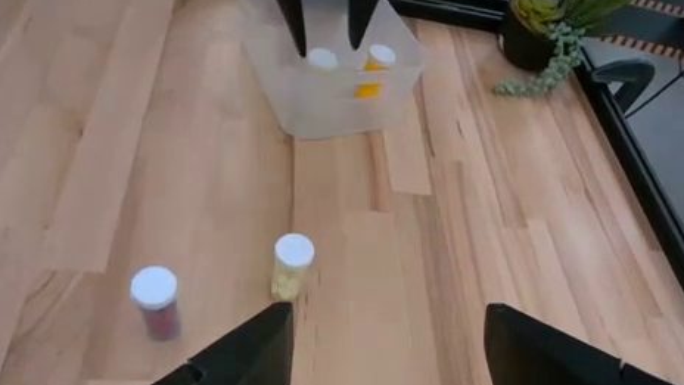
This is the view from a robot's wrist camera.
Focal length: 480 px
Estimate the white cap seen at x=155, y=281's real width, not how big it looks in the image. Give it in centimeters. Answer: 3 centimeters
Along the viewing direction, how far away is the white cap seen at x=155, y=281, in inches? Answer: 11 inches
